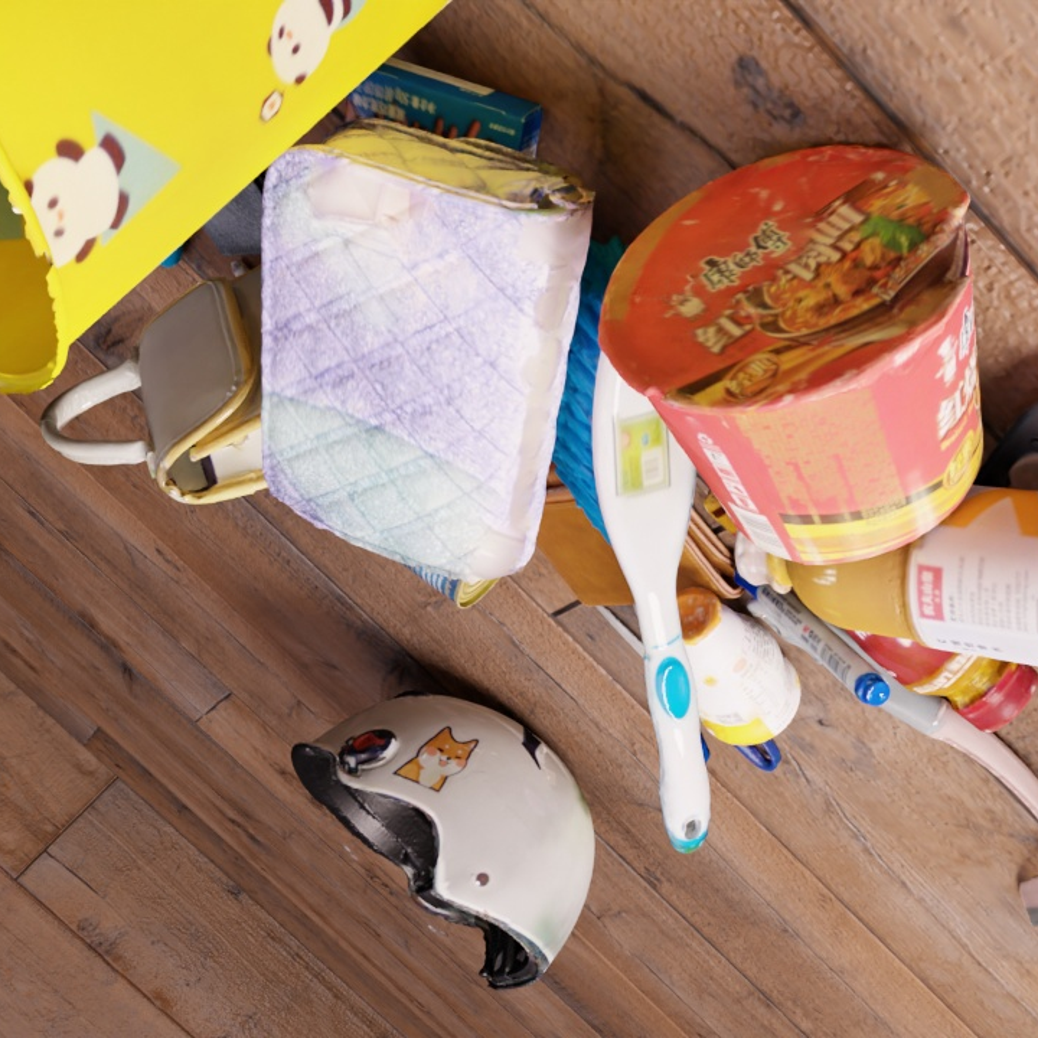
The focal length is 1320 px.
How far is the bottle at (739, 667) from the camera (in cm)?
74.1
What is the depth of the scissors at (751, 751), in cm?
87.4
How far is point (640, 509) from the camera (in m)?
0.625
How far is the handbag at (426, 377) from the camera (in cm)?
59.2
